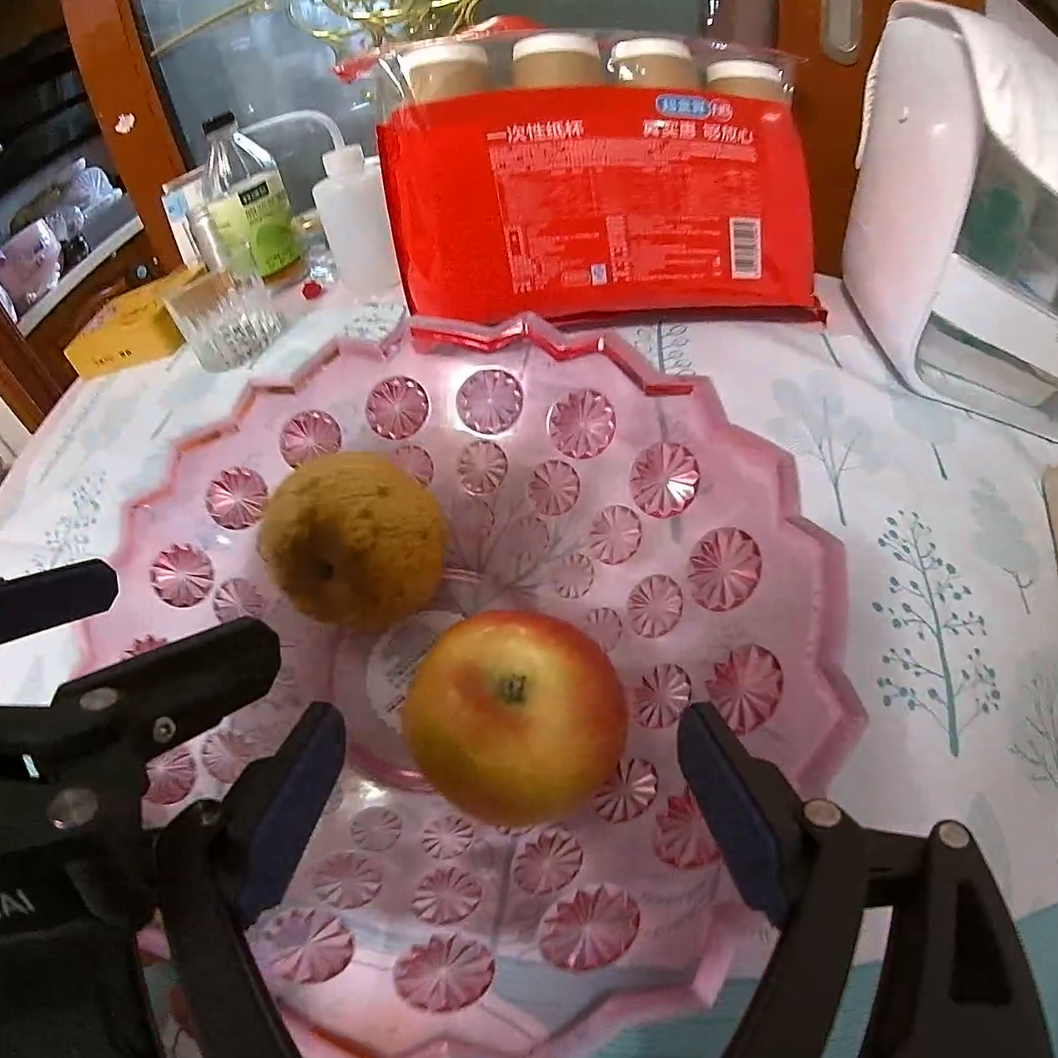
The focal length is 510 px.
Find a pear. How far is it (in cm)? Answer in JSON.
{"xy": [351, 539], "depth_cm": 16.5}
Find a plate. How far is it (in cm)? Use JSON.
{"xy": [818, 581], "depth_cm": 13.3}
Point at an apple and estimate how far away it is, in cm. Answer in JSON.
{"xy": [514, 718], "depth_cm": 12.8}
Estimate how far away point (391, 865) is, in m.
0.15
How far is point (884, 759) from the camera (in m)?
0.16
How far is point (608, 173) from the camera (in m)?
0.22
